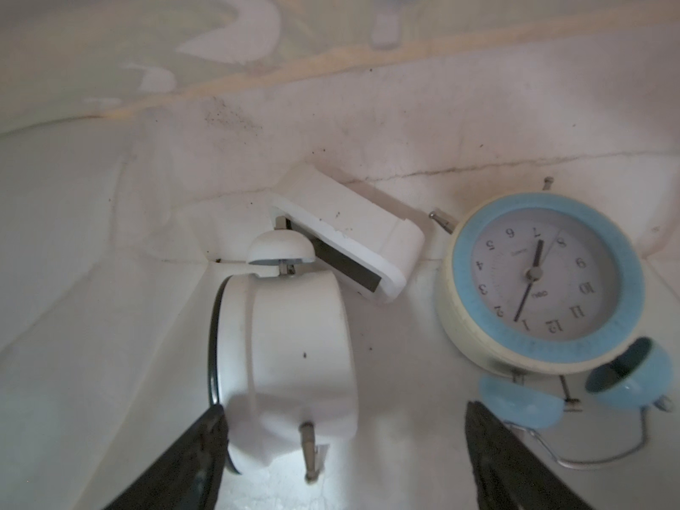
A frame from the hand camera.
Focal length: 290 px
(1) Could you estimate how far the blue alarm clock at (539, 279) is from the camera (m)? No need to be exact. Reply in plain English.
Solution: About 0.13 m from the camera.
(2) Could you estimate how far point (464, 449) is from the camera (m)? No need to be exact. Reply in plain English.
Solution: About 0.14 m from the camera.
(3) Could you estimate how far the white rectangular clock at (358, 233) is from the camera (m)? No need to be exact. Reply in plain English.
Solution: About 0.15 m from the camera.
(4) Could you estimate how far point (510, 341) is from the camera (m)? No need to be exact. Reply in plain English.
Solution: About 0.12 m from the camera.
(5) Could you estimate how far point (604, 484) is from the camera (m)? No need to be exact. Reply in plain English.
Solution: About 0.12 m from the camera.
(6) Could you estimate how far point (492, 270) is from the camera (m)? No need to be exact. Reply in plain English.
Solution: About 0.14 m from the camera.
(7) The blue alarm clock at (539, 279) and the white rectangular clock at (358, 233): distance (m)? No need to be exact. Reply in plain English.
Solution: About 0.09 m.
